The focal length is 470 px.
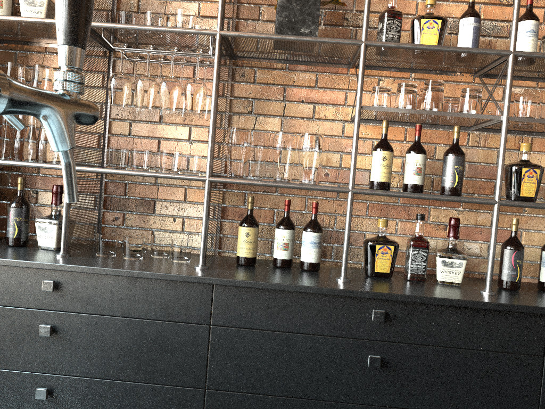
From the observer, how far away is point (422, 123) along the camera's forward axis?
2160 mm

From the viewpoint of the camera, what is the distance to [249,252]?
6.55 ft

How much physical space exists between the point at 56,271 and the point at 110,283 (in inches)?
8.3

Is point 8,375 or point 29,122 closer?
point 8,375

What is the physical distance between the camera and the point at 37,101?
1.11ft

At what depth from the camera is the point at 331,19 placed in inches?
85.5

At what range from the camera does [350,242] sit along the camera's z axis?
87.0 inches

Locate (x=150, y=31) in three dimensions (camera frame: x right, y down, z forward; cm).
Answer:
(-49, -70, 192)

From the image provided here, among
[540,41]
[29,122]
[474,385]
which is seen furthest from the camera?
[540,41]

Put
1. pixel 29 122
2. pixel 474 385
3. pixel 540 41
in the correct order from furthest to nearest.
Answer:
pixel 540 41 → pixel 29 122 → pixel 474 385

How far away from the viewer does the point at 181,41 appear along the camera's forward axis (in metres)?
2.12

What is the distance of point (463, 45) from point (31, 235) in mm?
2134

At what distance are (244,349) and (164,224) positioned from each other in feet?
2.54

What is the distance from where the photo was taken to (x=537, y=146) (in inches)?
85.2

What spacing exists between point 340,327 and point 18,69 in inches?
67.0

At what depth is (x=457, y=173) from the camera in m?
1.94

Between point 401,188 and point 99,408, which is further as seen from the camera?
point 401,188

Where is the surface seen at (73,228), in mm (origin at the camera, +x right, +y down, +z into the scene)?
(-874, 106, 2070)

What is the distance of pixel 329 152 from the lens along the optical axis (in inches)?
87.3

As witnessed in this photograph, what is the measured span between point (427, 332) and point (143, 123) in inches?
60.5

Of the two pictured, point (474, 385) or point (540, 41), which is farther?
point (540, 41)

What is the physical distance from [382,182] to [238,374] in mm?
953

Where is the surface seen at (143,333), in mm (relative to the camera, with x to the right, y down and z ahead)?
(-484, 484, 1770)
